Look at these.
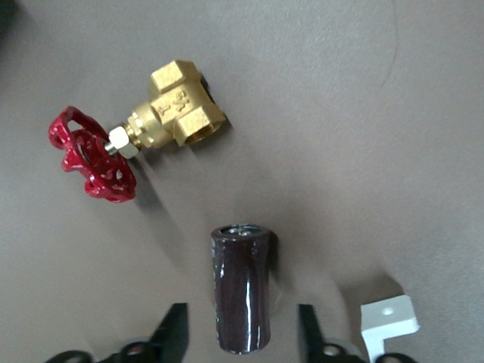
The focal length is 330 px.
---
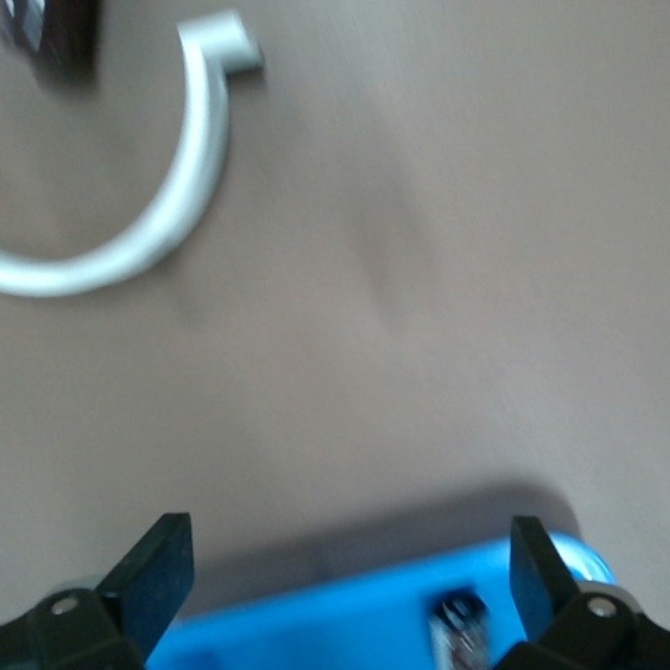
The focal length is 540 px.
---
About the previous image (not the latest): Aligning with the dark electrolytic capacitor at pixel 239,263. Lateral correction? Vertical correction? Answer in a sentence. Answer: To face the dark electrolytic capacitor at pixel 239,263 head-on, the hand should translate 0.1 centimeters to the left and 3.5 centimeters up.
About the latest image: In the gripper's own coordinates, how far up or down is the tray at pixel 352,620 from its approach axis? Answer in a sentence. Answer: In the wrist camera image, the vertical offset of the tray at pixel 352,620 from the gripper's pointing line is 10.0 centimeters down.
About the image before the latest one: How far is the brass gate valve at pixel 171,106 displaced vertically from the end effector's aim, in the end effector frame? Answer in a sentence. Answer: The tool-frame vertical offset from the gripper line to the brass gate valve at pixel 171,106 comes out to 11.0 centimeters up.
